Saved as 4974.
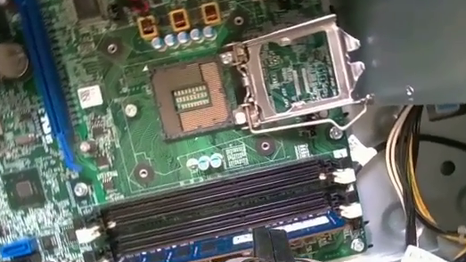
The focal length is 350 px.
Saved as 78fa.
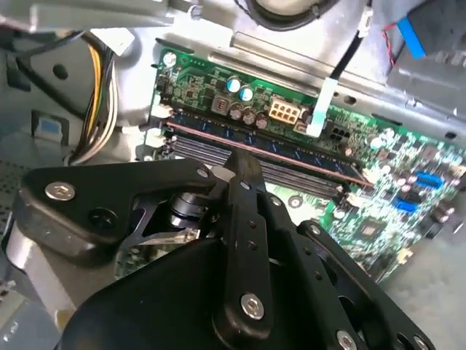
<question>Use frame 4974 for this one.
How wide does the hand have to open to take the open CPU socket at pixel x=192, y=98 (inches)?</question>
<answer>About 1.5 inches</answer>
